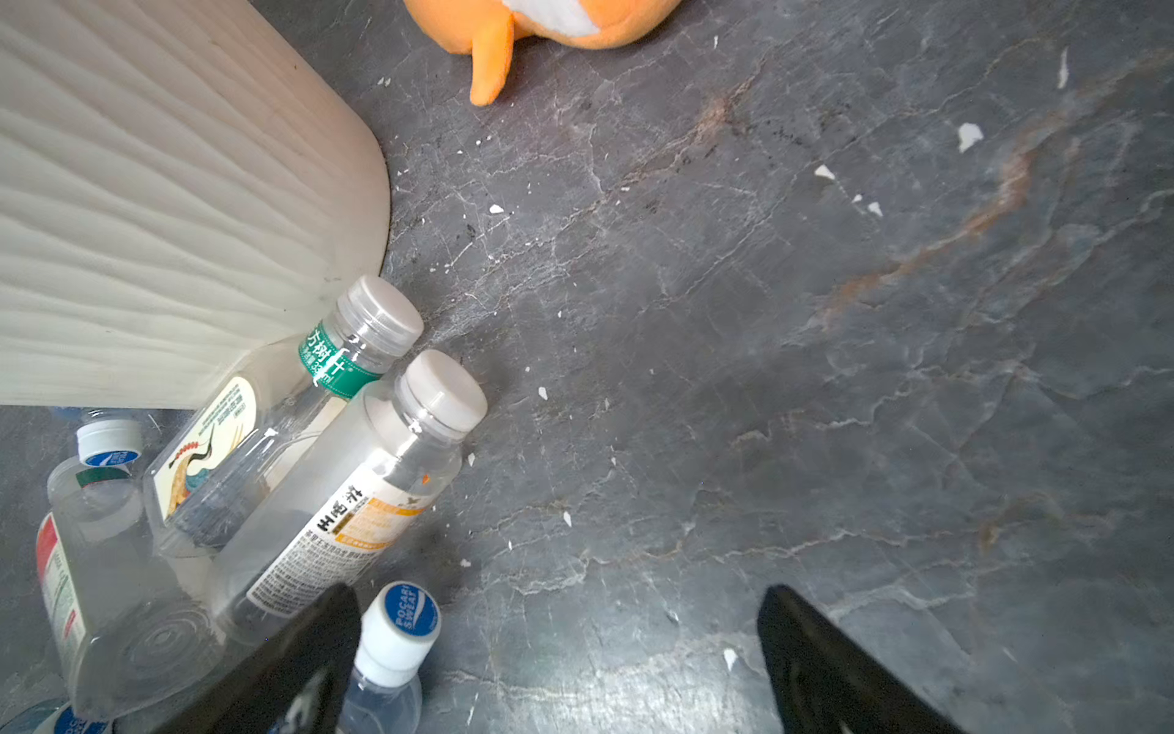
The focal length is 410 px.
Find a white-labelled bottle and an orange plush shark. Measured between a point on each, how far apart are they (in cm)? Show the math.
White-labelled bottle: pixel (369, 478), depth ~ 16.9 cm
Orange plush shark: pixel (471, 26), depth ~ 21.3 cm
Offset across the image ~ 21.1 cm
Depth offset = 21.3 - 16.9 = 4.4 cm
Straight-line distance = sqrt(offset across the image**2 + depth offset**2) = sqrt(21.1**2 + 4.4**2) = 21.6 cm
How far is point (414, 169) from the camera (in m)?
0.267
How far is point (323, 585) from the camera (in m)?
0.186
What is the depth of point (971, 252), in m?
0.150
